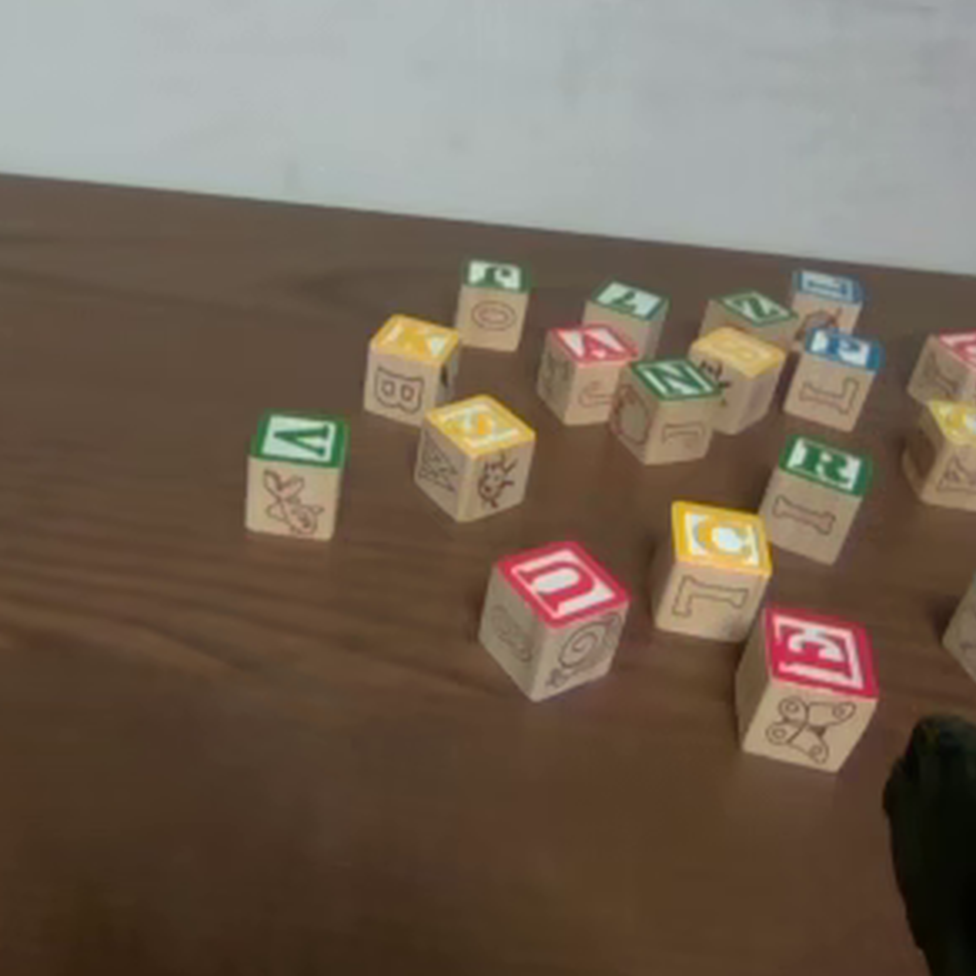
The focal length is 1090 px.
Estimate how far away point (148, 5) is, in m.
0.562
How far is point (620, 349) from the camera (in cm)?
43.6
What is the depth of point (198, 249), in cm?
55.2
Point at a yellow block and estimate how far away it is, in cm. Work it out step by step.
Location: (720, 539)
Edges: (672, 530), (768, 546)
Size in the image = sqrt((768 - 672)**2 + (546 - 530)**2) = 97 px
Actual size ~ 3.0 cm
Depth = focal length * actual size / size in the image = 1090 * 3.0 / 97 = 33.7 cm
